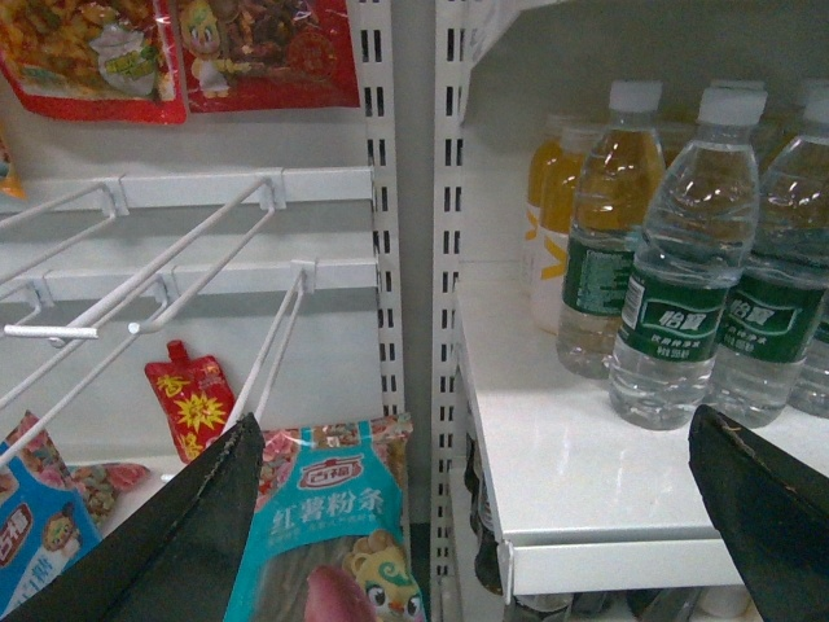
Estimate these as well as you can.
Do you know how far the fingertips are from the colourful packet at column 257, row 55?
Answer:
The gap is 421 mm.
